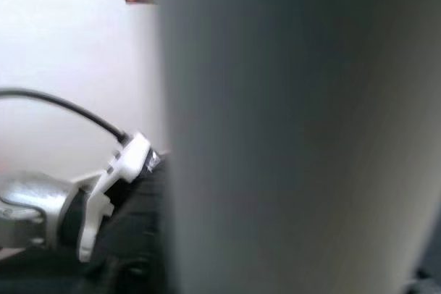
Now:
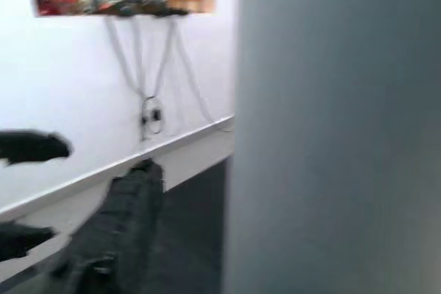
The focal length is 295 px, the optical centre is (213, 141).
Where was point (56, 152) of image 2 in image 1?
moved
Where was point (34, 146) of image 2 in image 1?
moved
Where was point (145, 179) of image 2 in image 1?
on the gripper
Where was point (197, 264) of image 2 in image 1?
hidden
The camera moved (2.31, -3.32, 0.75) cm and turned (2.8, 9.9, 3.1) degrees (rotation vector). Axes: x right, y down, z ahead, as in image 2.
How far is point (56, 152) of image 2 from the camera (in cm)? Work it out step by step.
Same point in image 1: it moved, so can't triangulate
Estimated depth ≈ 20.0 cm
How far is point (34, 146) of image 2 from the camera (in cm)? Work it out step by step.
Same point in image 1: it moved, so can't triangulate
Estimated depth ≈ 19.2 cm
